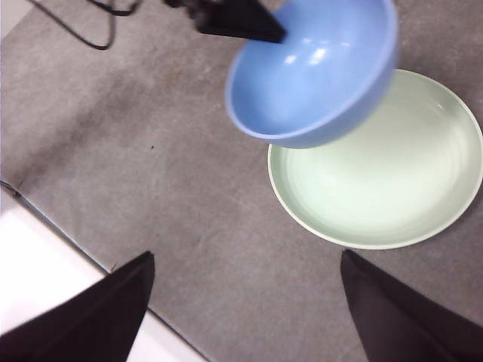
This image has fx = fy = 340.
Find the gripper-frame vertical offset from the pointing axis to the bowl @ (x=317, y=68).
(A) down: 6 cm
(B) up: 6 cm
(B) up: 6 cm
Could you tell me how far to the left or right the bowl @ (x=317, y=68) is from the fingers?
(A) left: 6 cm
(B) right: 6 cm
(B) right: 6 cm
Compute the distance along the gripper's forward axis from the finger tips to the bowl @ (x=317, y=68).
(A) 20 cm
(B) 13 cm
(A) 20 cm
